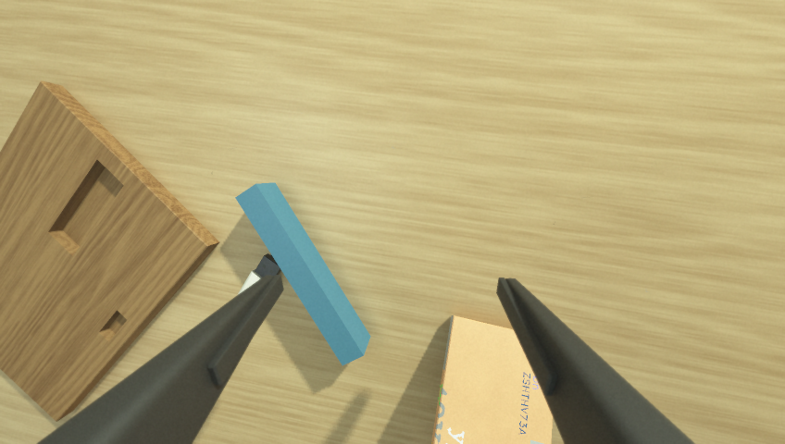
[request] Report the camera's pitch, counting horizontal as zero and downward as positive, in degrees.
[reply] around 78°
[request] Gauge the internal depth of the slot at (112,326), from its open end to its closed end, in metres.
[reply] around 0.006 meters
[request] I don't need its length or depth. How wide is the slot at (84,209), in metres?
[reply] around 0.021 meters
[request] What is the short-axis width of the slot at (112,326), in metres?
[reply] around 0.009 meters
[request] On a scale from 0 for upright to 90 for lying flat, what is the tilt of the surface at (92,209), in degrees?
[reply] around 90°
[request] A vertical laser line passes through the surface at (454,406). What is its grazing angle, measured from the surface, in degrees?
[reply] around 61°
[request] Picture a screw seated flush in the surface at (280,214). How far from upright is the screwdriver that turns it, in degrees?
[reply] around 89°
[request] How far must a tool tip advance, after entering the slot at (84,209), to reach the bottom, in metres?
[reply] around 0.007 meters
